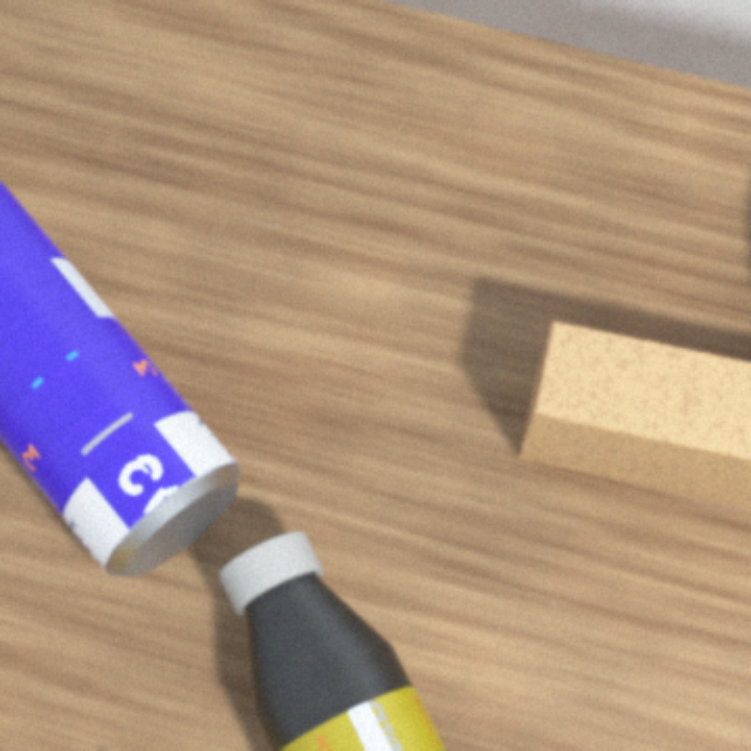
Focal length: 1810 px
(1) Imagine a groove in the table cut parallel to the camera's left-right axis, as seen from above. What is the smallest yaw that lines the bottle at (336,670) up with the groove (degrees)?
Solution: about 63 degrees
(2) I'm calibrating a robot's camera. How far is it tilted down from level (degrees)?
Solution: about 72 degrees
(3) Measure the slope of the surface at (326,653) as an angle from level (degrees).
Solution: about 22 degrees
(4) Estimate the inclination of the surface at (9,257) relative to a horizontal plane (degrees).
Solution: about 23 degrees
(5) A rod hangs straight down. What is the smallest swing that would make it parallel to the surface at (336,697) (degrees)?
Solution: about 90 degrees
